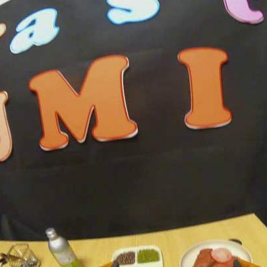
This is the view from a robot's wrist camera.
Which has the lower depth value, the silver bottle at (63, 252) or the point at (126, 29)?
The silver bottle at (63, 252) is closer.

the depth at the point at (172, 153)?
Approximately 71.7 centimetres.

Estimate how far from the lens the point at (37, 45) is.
Roughly 73.3 centimetres from the viewpoint.

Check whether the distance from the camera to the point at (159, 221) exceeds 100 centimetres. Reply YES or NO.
NO

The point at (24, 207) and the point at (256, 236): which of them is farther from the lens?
The point at (24, 207) is the more distant one.

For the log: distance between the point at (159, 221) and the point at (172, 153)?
Somewhere around 31.3 centimetres.

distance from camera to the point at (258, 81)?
I'd estimate 65.3 centimetres.

